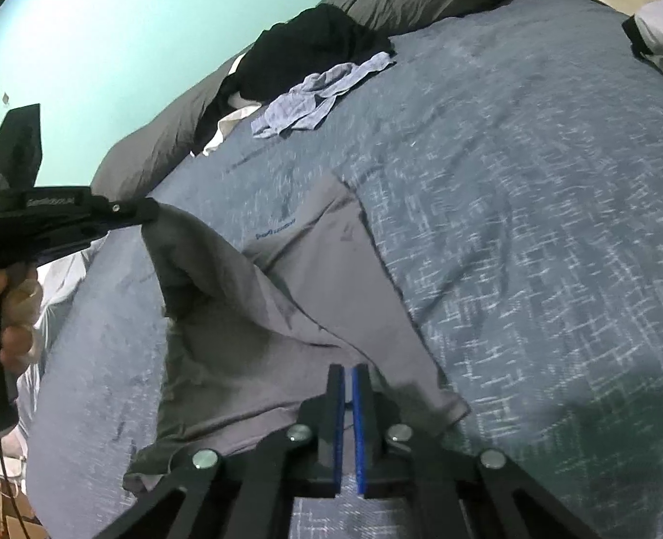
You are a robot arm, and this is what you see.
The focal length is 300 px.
Question: Report the depth value at the spot at pixel (246, 413).
A. 176mm B. 704mm C. 352mm
Answer: A

Question: From where this photo was taken, how far away is the grey garment near (310, 275)?
A. 217mm B. 884mm C. 554mm D. 347mm
Answer: A

Question: The blue-grey bed cover near (544, 206) vs the spot at pixel (408, 174): is the first one farther from the camera?
A. No B. Yes
Answer: A

Question: So how far away from us is the spot at pixel (104, 199) in this picture?
A. 162mm B. 295mm
Answer: A

Question: is the spot at pixel (230, 491) nearer to camera compared to the spot at pixel (528, 261)
A. Yes B. No
Answer: A

